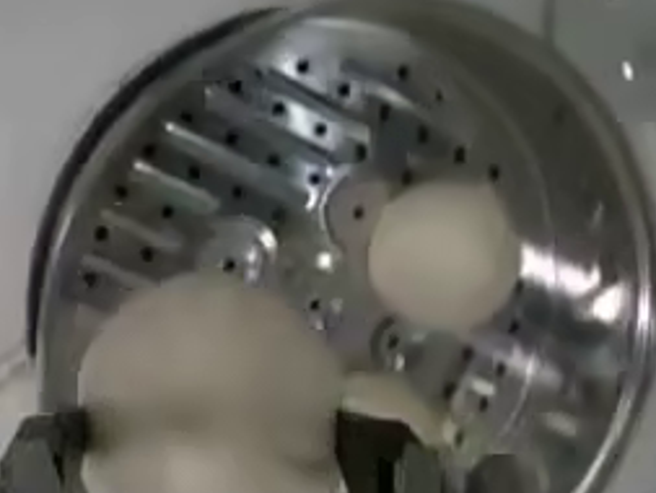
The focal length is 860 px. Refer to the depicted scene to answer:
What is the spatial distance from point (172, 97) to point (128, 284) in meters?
0.092

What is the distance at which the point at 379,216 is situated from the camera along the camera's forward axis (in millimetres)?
453

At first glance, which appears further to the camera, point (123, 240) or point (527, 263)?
point (527, 263)

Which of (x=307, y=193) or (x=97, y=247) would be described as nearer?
(x=97, y=247)

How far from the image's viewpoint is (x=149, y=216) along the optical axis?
0.405m

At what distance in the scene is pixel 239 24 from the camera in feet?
1.311

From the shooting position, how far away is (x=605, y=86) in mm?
669

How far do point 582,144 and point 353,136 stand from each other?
0.349 ft

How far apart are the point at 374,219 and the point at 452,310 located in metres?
0.060

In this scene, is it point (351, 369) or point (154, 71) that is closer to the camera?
point (154, 71)

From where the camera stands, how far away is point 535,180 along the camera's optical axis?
485 mm

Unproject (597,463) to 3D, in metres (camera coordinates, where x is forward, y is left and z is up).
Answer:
(0.449, -0.128, -0.105)

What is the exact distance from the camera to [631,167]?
0.421 metres

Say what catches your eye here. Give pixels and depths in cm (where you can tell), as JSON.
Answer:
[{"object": "perforated tray", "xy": [226, 167], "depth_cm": 41.6}, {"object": "held baozi", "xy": [211, 385]}]

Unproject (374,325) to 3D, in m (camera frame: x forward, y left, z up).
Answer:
(0.465, -0.023, -0.041)

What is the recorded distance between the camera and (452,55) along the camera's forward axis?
44.7 cm

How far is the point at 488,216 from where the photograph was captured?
0.440m

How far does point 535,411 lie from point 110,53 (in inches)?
12.90
